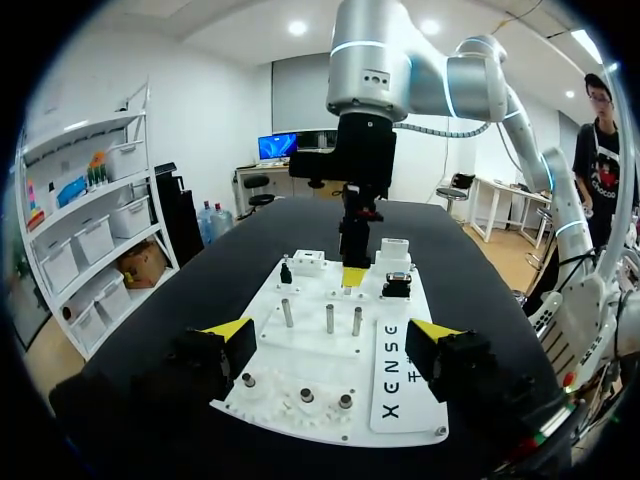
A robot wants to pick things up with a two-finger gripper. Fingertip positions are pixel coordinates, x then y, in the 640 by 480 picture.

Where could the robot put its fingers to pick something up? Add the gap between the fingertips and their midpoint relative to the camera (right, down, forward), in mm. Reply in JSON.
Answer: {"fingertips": [[382, 285], [412, 299]], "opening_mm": 51, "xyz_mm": [95, 67, 282]}

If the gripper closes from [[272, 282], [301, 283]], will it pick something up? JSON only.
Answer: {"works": true}

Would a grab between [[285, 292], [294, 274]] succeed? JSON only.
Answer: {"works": true}

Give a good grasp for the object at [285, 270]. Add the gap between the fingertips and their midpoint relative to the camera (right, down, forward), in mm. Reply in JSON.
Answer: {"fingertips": [[278, 276], [298, 289]], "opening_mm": 50, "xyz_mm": [-63, 57, 310]}

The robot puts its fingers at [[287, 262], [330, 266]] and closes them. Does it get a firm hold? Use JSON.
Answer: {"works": true}

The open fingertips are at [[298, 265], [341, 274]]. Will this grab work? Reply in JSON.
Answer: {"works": false, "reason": "finger_hits_object"}

